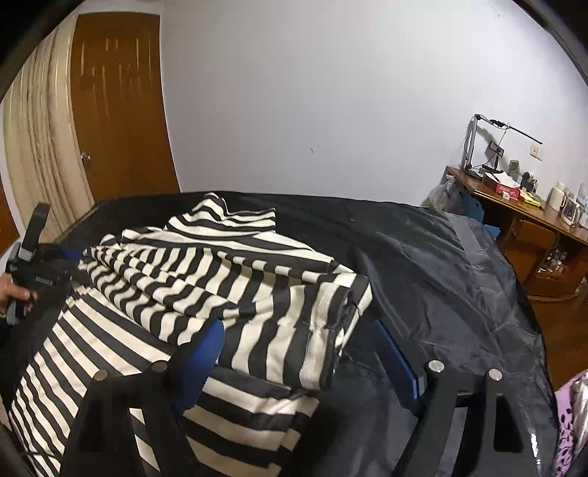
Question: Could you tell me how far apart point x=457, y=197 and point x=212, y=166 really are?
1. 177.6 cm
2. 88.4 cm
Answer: 1

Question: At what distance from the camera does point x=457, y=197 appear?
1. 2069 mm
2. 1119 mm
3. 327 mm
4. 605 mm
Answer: 2

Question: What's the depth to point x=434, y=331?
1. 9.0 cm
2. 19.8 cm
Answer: 2

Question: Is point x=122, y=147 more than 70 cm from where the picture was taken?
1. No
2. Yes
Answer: 2

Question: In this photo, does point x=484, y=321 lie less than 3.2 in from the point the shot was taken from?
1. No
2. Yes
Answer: 1

